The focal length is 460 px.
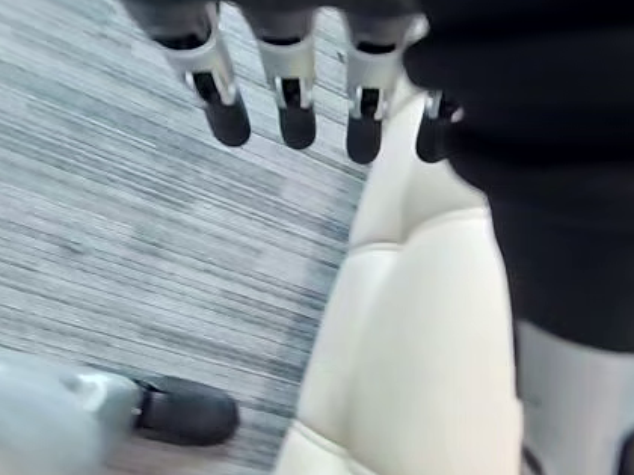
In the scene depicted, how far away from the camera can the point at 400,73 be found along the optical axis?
0.149m

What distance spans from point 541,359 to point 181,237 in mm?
539

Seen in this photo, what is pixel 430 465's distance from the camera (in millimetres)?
233

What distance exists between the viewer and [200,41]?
0.388 feet

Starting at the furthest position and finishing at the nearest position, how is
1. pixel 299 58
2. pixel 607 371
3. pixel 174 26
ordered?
pixel 299 58 > pixel 174 26 > pixel 607 371

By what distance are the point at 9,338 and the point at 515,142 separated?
576 millimetres

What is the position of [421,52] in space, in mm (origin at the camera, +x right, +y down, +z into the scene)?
(13, -23, 57)

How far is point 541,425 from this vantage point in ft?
0.204

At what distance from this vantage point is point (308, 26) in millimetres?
138

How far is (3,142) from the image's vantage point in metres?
0.536

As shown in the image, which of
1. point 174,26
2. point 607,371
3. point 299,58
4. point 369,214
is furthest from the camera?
point 369,214

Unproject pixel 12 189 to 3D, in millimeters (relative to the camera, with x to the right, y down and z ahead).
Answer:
(-327, -52, 530)

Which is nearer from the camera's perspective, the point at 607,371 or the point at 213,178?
the point at 607,371

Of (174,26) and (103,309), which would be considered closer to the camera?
(174,26)

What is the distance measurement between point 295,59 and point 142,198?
0.454 metres

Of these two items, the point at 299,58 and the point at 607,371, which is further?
the point at 299,58

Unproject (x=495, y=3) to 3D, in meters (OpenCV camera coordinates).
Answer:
(0.019, -0.024, 0.047)

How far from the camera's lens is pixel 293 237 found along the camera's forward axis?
1.957 feet

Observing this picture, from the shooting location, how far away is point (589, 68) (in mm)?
41

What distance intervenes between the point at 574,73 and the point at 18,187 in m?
0.601

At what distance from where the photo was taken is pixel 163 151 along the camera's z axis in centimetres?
57.6

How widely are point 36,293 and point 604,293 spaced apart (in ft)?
1.880

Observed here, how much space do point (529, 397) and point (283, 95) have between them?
0.137 metres
